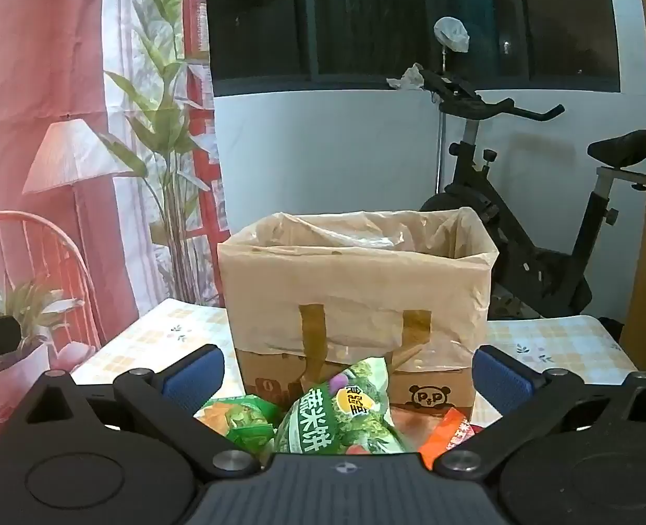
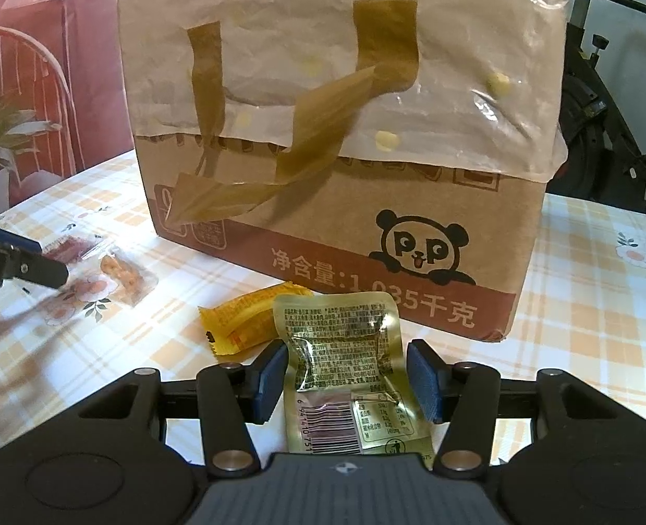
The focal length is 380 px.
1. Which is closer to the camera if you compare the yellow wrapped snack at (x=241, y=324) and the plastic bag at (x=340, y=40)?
The plastic bag is closer.
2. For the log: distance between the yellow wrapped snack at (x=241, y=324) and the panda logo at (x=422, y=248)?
Around 100 mm.
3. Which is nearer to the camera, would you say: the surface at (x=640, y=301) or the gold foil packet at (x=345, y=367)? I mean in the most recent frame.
Going with the gold foil packet at (x=345, y=367).
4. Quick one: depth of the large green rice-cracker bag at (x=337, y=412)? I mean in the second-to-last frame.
288 mm.
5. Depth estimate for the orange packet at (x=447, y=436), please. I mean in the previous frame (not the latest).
The depth is 287 mm.
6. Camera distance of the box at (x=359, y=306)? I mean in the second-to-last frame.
I'd estimate 387 mm.
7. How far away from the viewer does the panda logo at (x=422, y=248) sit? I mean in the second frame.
The depth is 180 mm.
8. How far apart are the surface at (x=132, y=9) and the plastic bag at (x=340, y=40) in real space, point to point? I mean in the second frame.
It's about 172 mm.
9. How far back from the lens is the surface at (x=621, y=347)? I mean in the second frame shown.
It's roughly 166 mm from the lens.
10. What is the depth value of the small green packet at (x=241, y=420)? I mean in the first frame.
365 mm, roughly.
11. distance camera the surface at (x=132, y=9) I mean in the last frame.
Approximately 204 mm.
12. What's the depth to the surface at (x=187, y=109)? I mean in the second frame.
Close to 219 mm.
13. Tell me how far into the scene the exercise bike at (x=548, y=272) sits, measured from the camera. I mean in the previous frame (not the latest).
That's 1143 mm.
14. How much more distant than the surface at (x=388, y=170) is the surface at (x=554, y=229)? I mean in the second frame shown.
Estimated 116 mm.
